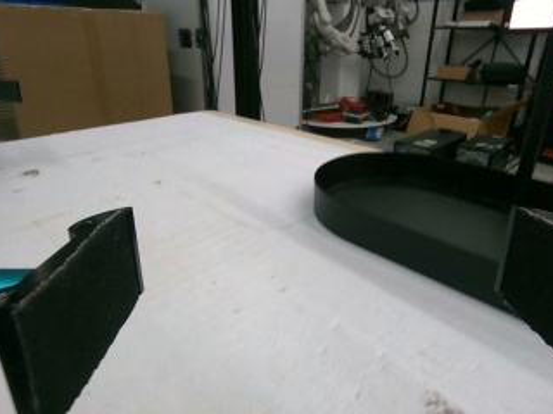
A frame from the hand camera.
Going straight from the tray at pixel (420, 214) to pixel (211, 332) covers 0.21 m.
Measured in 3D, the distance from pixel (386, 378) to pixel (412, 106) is 3.52 m.
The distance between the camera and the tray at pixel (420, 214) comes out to 0.32 m.
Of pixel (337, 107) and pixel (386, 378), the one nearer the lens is pixel (386, 378).
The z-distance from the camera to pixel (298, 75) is 2.74 m.
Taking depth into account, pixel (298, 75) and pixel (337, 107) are 0.51 m apart.
